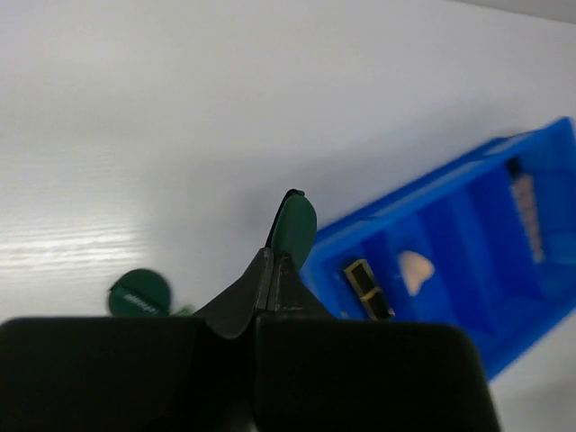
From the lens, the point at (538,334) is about 0.364 metres away.
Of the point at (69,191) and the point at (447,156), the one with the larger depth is the point at (447,156).
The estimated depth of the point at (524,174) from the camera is 0.423 metres.
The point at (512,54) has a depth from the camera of 0.466 metres.
